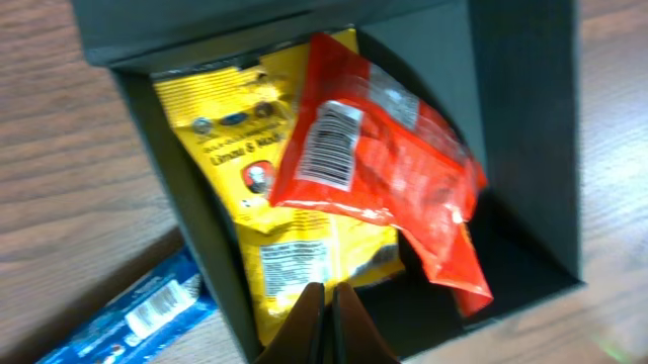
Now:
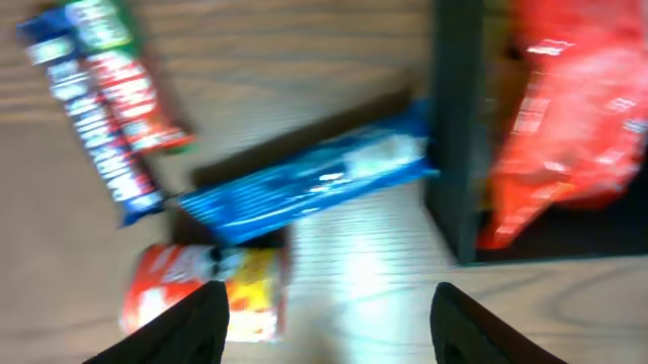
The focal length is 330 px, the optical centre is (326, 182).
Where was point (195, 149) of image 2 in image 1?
out of view
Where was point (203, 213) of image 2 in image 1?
out of view
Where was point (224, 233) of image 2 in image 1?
out of view
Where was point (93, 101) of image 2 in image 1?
out of view
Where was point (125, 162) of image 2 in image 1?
out of view
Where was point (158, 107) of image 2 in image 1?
out of view
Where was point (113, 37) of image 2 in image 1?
out of view
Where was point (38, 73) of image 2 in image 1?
out of view
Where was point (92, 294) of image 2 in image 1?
out of view
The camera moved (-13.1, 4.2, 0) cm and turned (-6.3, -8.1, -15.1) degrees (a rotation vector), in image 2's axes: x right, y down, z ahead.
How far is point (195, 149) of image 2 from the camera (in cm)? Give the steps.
Same point in image 1: out of view, so can't triangulate
Depth by eye ≈ 24.5 cm
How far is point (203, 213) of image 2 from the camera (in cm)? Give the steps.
Same point in image 1: out of view, so can't triangulate
Depth by eye ≈ 22.7 cm
